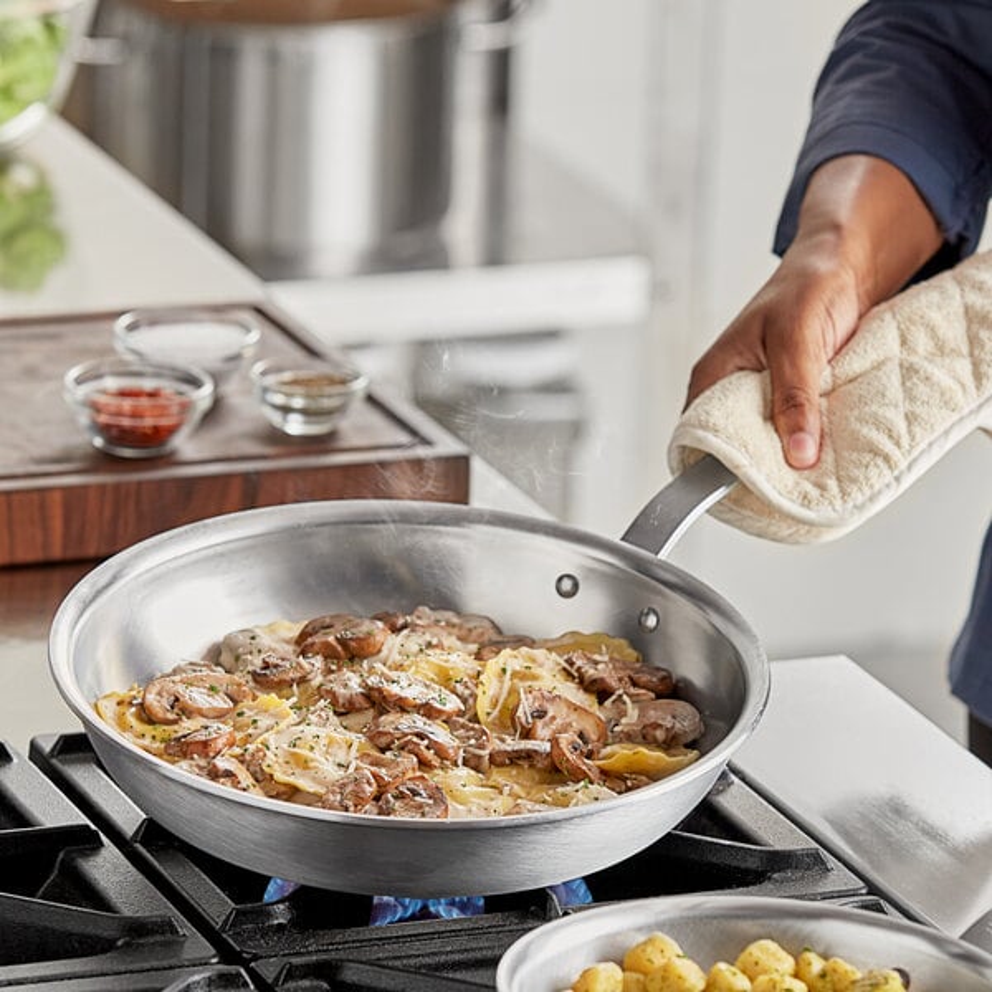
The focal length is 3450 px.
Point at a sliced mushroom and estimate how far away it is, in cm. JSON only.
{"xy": [194, 696], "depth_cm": 140.1}
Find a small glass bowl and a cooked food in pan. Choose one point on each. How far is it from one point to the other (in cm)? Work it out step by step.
Small glass bowl: pixel (138, 404), depth: about 179.1 cm
Cooked food in pan: pixel (414, 716), depth: about 138.7 cm
Offset across the image: about 20.5 cm
Depth offset = 179.1 - 138.7 = 40.4 cm
Straight-line distance = sqrt(offset across the image^2 + depth offset^2) = sqrt(20.5^2 + 40.4^2) = 45.3 cm
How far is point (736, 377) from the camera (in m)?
1.54
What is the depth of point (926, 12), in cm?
183.9
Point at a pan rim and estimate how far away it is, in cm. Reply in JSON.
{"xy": [405, 515], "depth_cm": 150.6}
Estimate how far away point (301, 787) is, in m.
1.33
